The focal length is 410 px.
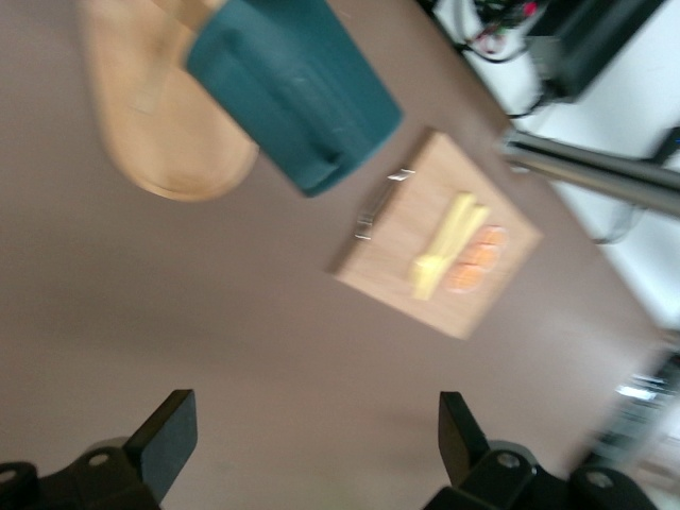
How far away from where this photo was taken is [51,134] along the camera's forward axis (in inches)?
14.18

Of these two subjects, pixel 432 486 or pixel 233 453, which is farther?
pixel 432 486

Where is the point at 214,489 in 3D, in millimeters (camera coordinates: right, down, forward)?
(-207, 368, 654)

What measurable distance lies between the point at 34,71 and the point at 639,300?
4.415 ft

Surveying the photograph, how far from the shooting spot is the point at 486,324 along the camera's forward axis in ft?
2.664

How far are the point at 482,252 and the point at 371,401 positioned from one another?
33.0 cm

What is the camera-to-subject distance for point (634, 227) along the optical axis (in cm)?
93.1

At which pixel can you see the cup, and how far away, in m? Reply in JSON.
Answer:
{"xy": [298, 91], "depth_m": 0.202}

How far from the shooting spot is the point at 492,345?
861 mm

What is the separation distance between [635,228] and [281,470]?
0.917 meters

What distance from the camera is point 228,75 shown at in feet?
0.639

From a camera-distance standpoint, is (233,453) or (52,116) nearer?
(52,116)

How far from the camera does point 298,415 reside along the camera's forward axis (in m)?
0.672

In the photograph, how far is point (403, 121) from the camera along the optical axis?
0.524 meters

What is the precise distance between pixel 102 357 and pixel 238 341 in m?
0.159

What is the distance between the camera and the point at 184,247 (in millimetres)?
460

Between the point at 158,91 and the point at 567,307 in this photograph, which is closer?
the point at 158,91

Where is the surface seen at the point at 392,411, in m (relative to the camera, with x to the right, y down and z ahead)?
(0.095, 0.294, 0.793)
